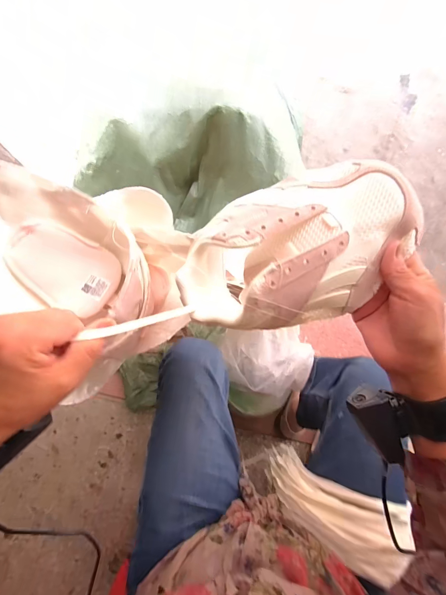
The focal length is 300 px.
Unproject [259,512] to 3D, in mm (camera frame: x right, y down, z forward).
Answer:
(50, 291, 408)

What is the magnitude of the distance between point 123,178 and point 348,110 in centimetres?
93.7

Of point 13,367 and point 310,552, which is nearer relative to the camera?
point 13,367

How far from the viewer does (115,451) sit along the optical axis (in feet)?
2.780

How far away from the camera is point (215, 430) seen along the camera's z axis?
45.6 centimetres

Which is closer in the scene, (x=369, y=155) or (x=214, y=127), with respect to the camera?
(x=214, y=127)

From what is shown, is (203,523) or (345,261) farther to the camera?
(203,523)

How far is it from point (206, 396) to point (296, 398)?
0.419 metres

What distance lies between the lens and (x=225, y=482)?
44.6 cm

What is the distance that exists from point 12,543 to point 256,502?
2.617 ft

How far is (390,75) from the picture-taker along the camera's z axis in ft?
4.064

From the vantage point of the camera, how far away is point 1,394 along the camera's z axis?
0.188 m

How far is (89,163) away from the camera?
0.796 meters

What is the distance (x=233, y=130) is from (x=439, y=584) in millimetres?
830

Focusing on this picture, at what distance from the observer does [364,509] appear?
0.404 meters

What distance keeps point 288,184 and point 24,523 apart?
106.3 cm

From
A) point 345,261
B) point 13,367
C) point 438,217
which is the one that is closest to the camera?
point 13,367

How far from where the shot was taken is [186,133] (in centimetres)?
75.6

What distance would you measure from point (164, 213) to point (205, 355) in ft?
0.735

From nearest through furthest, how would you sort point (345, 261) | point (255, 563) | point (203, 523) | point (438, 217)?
point (345, 261)
point (255, 563)
point (203, 523)
point (438, 217)

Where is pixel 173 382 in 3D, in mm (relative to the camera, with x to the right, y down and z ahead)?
(-75, 131, 460)

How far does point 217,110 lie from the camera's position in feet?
2.374

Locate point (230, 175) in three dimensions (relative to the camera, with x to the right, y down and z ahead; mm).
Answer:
(21, -330, 811)
